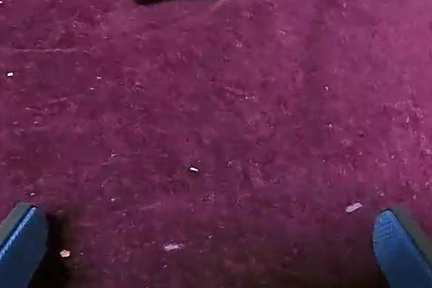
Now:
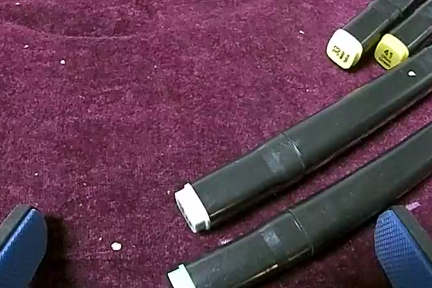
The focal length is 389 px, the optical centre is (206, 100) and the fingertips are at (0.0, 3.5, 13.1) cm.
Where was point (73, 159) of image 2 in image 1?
[21, 170]
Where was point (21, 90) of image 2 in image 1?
out of view
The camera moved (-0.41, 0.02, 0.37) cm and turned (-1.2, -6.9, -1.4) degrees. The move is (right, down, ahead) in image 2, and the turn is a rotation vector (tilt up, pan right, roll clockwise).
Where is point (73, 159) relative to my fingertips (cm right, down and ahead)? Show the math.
Same point in image 1: (21, 170)
Lens distortion: too large to triangulate
Estimated depth ~ 12.3 cm
Right of the camera ~ -4.4 cm
Down from the camera ~ 2.0 cm
From the fingertips = (right, down, depth) - fingertips = (-4.4, 2.0, 12.3) - (0.0, 3.5, 13.1) = (-4.4, -1.5, -0.8) cm
Would the fingertips close on that exact spot? maybe
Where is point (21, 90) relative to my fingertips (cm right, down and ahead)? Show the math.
Same point in image 1: out of view, so can't triangulate
Estimated depth ~ 13.9 cm
Right of the camera ~ -7.2 cm
Down from the camera ~ -0.4 cm
From the fingertips = (right, down, depth) - fingertips = (-7.2, -0.4, 13.9) - (0.0, 3.5, 13.1) = (-7.2, -3.9, 0.8) cm
Would the fingertips close on that exact spot? no
